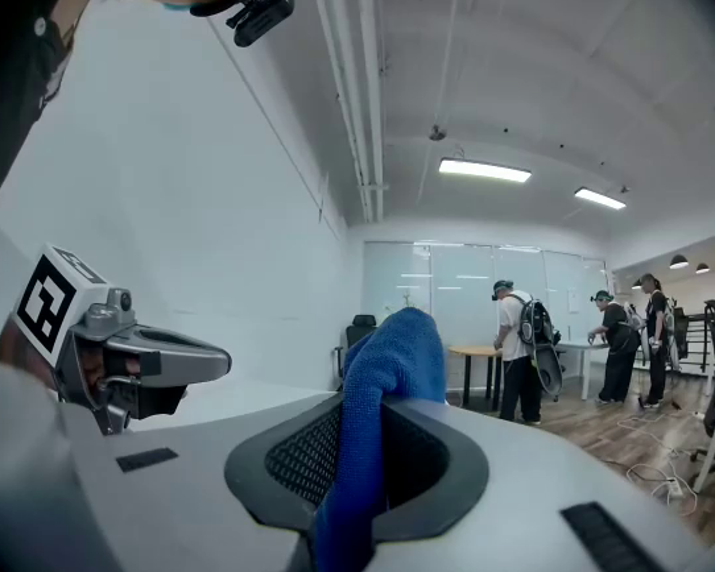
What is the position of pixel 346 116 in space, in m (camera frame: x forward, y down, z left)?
(1.405, -1.430, 0.109)

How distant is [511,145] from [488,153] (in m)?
0.360

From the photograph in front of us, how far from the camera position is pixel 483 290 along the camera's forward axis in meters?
2.877

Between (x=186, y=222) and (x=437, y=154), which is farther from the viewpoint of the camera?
(x=437, y=154)

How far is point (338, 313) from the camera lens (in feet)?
8.618

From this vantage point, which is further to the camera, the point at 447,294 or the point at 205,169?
the point at 447,294

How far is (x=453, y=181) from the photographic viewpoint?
10.028 ft

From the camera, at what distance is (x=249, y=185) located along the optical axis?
90.8cm

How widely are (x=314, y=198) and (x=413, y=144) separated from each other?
5.835 feet

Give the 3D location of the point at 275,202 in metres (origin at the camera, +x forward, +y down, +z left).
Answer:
(1.158, -0.523, 0.515)

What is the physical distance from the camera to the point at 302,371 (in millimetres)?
1520

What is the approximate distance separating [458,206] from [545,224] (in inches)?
75.22

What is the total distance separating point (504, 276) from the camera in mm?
2859

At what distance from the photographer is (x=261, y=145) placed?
3.130 feet

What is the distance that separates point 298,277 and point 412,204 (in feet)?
8.413

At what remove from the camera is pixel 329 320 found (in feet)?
7.349

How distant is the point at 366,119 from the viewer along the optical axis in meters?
1.532

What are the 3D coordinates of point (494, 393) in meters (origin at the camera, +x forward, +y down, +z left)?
(1.938, 1.306, -1.654)

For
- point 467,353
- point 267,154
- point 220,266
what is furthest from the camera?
point 467,353

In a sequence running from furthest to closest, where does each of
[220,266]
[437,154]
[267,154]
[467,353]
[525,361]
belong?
[437,154]
[467,353]
[525,361]
[267,154]
[220,266]

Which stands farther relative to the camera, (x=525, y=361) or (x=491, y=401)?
(x=491, y=401)

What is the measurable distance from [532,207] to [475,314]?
2.541 meters

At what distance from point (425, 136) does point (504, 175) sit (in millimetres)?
1152
